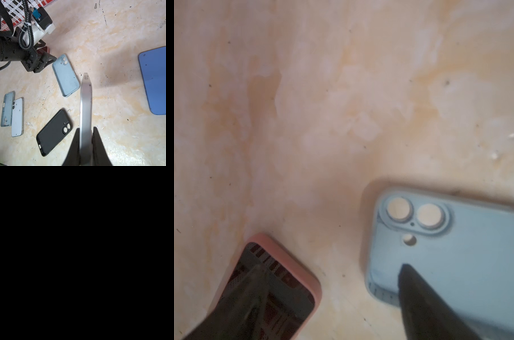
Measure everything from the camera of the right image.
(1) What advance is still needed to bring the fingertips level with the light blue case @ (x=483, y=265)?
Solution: That'd be 13 mm.
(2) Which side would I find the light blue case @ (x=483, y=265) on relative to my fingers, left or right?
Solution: My answer: right.
